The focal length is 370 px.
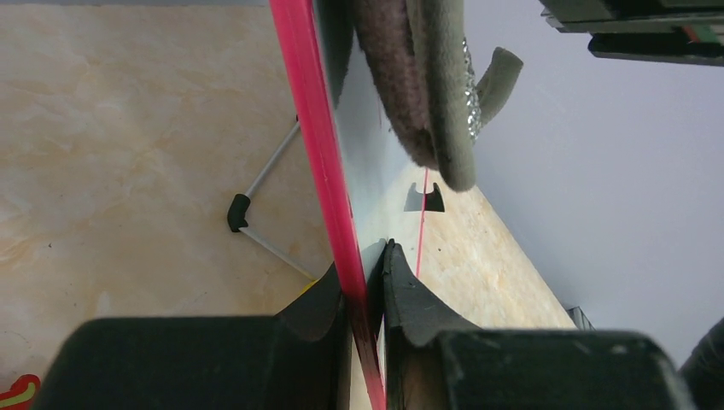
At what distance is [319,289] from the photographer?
0.332ft

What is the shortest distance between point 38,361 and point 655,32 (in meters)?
0.222

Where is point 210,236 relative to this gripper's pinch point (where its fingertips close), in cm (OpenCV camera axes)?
(-9.4, -0.1, 7.1)

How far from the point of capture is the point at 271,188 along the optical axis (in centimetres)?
27.4

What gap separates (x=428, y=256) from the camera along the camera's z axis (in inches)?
15.86

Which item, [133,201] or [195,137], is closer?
[133,201]

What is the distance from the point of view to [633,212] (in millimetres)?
621

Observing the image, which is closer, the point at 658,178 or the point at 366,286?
the point at 366,286

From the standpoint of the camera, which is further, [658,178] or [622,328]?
[622,328]

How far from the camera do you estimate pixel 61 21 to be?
0.213 metres

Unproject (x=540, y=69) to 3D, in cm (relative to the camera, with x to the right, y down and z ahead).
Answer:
(27.2, -21.3, 57.7)

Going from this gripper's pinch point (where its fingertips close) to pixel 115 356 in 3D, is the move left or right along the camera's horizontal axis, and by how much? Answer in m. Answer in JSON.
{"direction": "left", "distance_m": 0.023}

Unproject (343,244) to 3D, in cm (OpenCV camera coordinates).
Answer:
(-0.6, 1.0, 9.0)

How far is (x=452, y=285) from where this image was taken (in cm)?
41.1

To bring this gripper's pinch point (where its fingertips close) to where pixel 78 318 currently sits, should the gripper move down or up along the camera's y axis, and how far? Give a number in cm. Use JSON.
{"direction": "down", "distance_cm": 2.9}

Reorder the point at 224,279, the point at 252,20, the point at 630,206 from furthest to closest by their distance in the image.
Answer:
the point at 630,206 → the point at 252,20 → the point at 224,279

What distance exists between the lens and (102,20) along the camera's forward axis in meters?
0.232

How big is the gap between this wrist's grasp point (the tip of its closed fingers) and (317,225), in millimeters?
148

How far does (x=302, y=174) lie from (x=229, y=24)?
0.505 feet

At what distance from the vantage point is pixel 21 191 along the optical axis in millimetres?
163

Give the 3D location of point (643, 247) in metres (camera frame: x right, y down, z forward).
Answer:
(0.484, 0.074, 0.642)

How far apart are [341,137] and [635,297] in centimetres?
81.7

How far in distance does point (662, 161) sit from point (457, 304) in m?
0.443

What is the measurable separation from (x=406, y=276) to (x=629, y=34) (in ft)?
0.273

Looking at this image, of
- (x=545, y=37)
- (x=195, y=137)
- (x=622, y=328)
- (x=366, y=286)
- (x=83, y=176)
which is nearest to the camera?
(x=366, y=286)

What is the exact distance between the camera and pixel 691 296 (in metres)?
0.651

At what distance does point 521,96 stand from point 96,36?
0.569 metres
